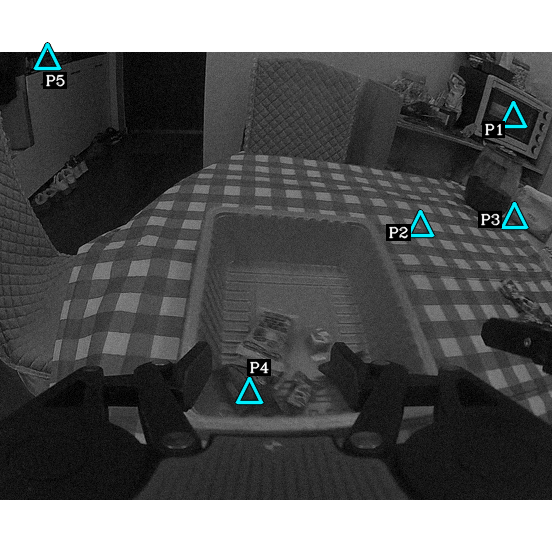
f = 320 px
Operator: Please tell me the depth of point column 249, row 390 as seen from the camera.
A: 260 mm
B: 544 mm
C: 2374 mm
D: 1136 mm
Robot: A
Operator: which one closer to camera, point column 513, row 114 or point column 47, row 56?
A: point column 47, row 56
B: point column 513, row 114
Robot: B
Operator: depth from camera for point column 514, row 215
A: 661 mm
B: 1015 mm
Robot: A
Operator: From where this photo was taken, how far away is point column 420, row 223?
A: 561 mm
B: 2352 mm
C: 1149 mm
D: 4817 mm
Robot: A
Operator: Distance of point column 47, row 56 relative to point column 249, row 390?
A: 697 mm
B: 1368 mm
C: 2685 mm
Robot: C
